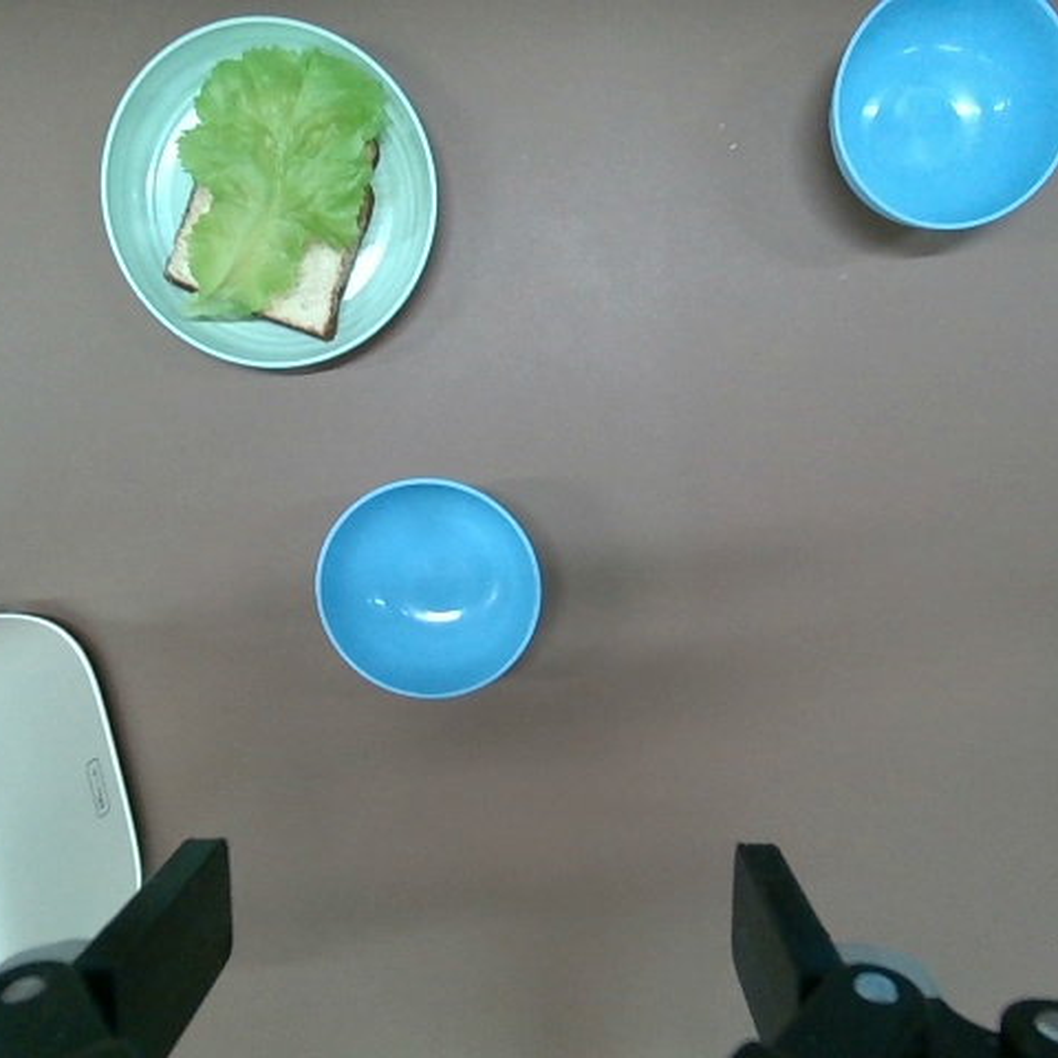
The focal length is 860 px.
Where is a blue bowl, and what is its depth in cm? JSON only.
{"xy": [957, 93], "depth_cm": 50.3}
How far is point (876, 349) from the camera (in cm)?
53.7
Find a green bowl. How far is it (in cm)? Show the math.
Location: (144, 177)
Edge pixels: (102, 192), (435, 192)
Apparent span = 435 - 102 = 333 px
True span: about 19.8 cm
Depth = focal length * true span / apparent span = 860 * 19.8 / 333 = 51.1 cm
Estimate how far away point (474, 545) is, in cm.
54.3
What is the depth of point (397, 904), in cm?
60.2
